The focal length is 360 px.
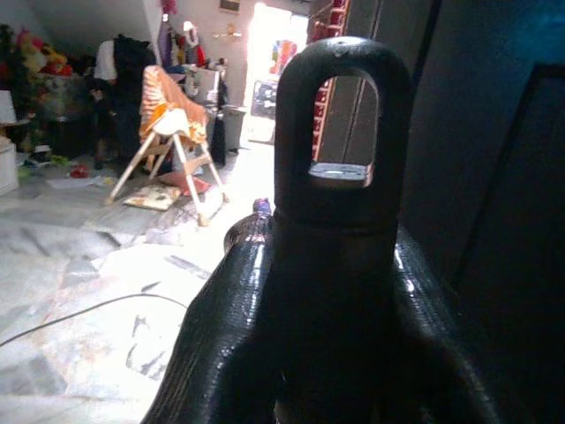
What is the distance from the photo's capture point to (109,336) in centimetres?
117.8

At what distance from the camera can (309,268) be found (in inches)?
2.43

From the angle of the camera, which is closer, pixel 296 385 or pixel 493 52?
pixel 296 385

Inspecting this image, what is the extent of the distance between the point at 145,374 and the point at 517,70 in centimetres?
113.9

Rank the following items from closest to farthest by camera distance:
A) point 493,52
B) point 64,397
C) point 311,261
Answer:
point 311,261
point 493,52
point 64,397

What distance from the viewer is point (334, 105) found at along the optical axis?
0.498m

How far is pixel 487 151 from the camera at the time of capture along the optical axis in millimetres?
454

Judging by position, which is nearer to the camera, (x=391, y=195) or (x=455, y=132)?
(x=391, y=195)

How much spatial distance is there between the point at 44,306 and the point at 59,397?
1.374 ft

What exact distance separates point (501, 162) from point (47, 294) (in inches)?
58.19

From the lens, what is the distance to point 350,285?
6.2 cm

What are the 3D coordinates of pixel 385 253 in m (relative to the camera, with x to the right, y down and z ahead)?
(0.018, 0.008, 0.062)

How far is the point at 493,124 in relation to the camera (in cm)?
44.5

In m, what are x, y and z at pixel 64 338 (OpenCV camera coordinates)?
(-0.687, 0.412, 1.137)

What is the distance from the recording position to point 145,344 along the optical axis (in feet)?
3.835

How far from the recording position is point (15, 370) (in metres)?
1.010

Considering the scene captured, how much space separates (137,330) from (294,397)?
1.309 metres

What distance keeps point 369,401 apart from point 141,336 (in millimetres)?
1288

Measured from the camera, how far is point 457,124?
1.515 feet

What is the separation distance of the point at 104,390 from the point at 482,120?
1103 mm

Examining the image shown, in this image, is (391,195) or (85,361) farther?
(85,361)

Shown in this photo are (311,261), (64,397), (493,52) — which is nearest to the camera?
(311,261)

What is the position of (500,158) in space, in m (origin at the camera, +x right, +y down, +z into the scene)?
(0.275, -0.063, 0.450)
